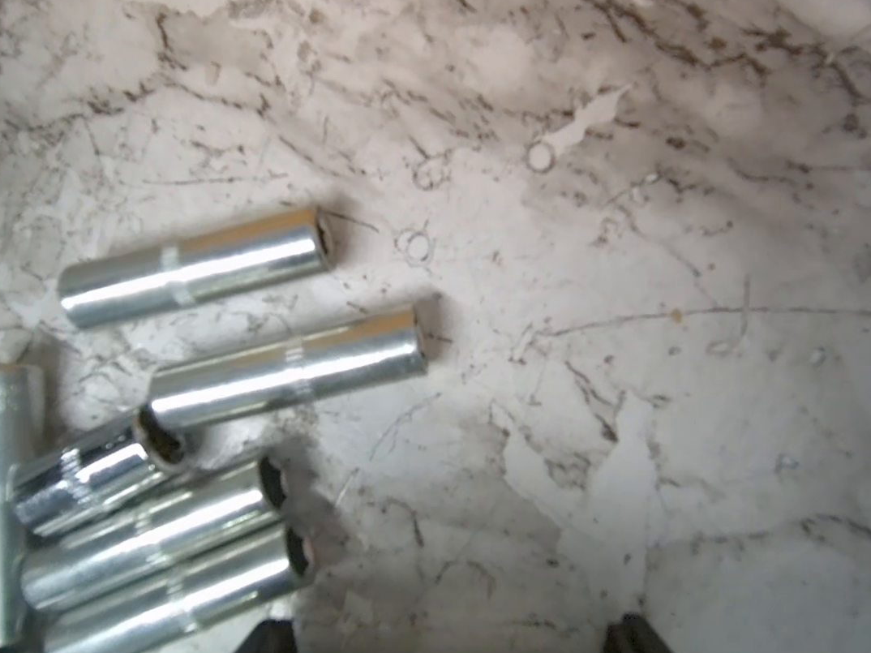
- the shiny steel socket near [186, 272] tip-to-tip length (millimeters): 52
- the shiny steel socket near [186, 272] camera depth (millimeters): 99
